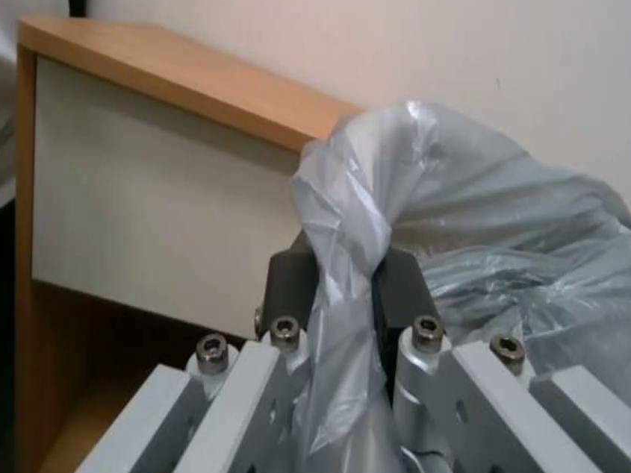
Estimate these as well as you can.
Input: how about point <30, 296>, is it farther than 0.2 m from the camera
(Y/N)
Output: Y
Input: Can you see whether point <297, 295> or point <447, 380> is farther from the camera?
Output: Point <297, 295>
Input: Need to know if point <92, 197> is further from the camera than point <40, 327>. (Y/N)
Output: N
